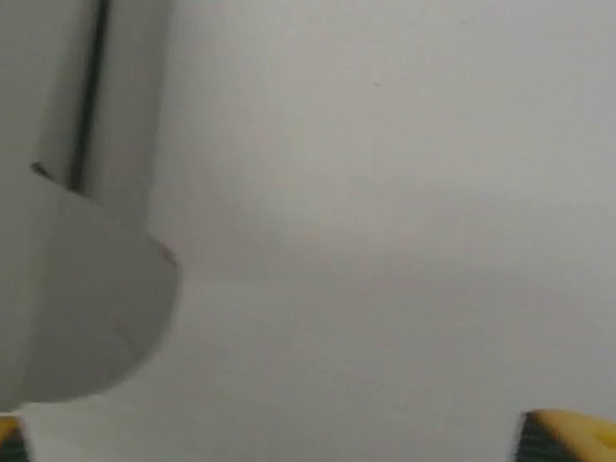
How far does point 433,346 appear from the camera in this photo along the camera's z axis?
0.518 feet

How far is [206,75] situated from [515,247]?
0.315 feet

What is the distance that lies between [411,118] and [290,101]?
34 mm

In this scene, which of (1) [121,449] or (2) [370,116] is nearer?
(1) [121,449]

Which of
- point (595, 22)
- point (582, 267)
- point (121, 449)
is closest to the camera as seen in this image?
point (121, 449)

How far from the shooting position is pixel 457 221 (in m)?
0.17

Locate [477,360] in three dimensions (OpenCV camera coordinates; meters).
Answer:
(0.040, 0.030, 0.157)

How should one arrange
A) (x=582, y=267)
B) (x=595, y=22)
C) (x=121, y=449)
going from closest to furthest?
1. (x=121, y=449)
2. (x=582, y=267)
3. (x=595, y=22)

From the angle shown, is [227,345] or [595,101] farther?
[595,101]

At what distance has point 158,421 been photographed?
0.489 ft

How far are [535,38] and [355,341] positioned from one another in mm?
105

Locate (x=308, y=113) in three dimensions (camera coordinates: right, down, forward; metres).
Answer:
(0.000, -0.033, 0.179)

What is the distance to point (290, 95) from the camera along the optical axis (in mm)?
181

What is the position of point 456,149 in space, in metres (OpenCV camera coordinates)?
(0.040, -0.022, 0.177)

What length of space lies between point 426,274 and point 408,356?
21 millimetres

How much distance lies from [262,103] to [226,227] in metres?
0.04

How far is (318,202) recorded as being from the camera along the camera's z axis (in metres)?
0.17

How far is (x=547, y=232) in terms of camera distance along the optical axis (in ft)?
0.56

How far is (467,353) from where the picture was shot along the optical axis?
0.16 m

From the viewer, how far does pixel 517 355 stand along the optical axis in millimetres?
158

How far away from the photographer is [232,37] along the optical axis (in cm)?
18.7

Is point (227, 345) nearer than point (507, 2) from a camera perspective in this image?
Yes

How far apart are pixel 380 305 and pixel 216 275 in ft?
0.14
